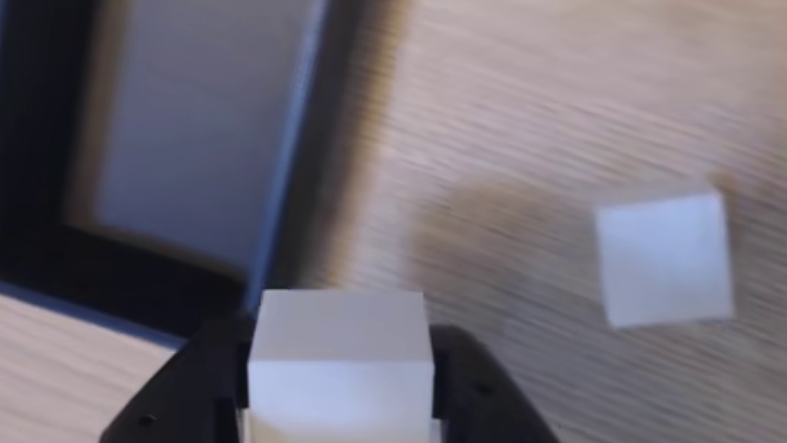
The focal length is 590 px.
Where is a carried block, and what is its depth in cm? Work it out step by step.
Position in the image: (337, 423)
Opposite edges: (249, 404), (430, 404)
Span in the image = 430 − 249 = 181 px
Physical span ≈ 3.4 cm
Distance = focal length × physical span / span in the image = 590 × 3.4 / 181 = 11.1 cm
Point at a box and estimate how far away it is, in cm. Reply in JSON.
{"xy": [39, 90], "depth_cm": 15.6}
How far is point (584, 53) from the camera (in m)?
0.16
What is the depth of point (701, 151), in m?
0.16
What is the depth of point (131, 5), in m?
0.16
